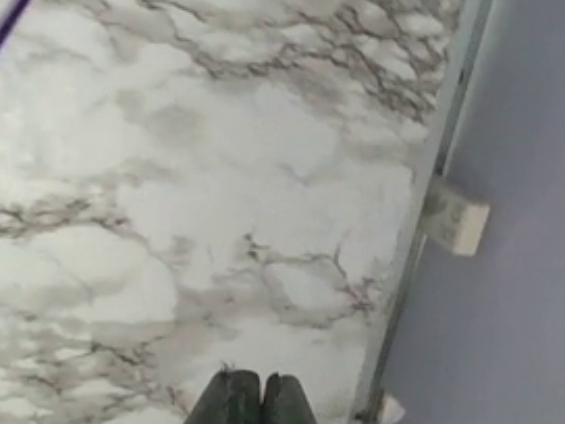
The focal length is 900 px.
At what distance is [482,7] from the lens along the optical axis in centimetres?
46.8

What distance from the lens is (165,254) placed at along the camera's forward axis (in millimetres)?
437

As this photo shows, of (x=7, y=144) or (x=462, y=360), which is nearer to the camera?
(x=7, y=144)

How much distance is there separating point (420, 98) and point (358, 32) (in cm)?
5.2

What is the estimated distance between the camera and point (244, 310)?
0.467 meters

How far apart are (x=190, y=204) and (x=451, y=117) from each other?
0.151 meters

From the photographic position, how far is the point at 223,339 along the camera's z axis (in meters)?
0.469

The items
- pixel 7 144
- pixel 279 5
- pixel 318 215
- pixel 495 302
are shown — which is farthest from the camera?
pixel 495 302

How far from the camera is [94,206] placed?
414mm

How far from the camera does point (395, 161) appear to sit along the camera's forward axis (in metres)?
0.468

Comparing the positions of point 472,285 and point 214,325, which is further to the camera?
point 472,285

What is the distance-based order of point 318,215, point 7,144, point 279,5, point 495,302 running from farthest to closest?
point 495,302
point 318,215
point 279,5
point 7,144

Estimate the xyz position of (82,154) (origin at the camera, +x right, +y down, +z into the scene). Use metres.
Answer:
(-0.088, -0.025, 0.402)

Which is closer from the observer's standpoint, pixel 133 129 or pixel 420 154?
pixel 133 129

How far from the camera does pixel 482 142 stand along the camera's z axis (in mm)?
498

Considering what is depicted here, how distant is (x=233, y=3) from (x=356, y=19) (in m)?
0.062

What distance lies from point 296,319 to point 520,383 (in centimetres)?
12.6

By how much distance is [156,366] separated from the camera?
45.9 cm

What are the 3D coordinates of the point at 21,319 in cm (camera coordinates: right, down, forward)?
(-12.2, 5.0, 42.0)

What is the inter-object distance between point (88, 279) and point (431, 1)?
0.693ft

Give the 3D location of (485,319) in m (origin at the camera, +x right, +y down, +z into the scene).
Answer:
(0.114, 0.061, 0.504)

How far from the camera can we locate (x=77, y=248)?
1.370 ft

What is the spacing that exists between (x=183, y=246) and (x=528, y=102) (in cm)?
19.5
